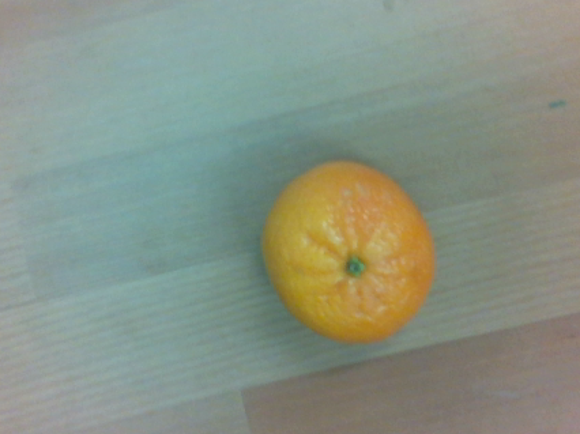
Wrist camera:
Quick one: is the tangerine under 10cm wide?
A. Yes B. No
A.
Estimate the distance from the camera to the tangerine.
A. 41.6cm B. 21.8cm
B.
